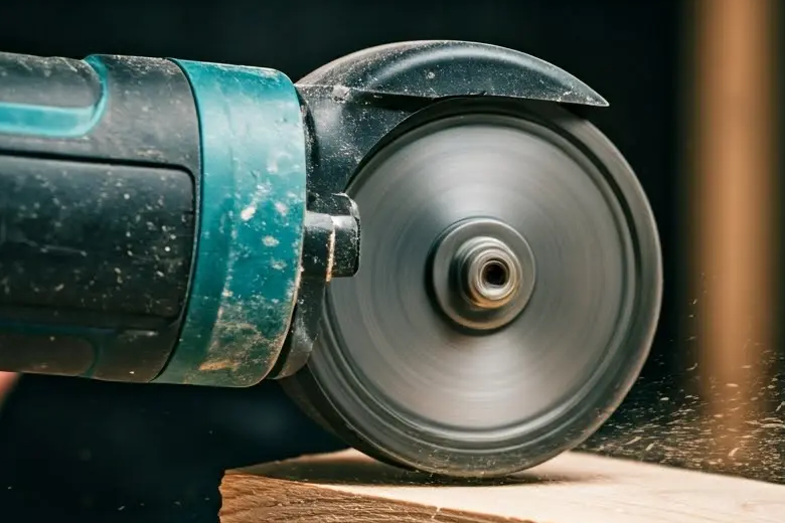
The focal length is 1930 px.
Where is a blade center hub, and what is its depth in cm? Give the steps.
Position in the image: (481, 273)
Edge pixels: (479, 218), (484, 328)
Size in the image = sqrt((484 - 479)**2 + (328 - 218)**2) = 110 px
Physical size ~ 3.3 cm
Depth = focal length * physical size / size in the image = 1930 * 3.3 / 110 = 57.9 cm
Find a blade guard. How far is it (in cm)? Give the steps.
Position in the image: (377, 113)
Edge pixels: (274, 373), (477, 43)
Size in the image = sqrt((477 - 274)**2 + (373 - 43)**2) = 387 px
Physical size ~ 11.4 cm
Depth = focal length * physical size / size in the image = 1930 * 11.4 / 387 = 56.9 cm
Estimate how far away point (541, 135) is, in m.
0.598
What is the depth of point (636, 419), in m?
0.774
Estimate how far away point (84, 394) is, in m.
0.741
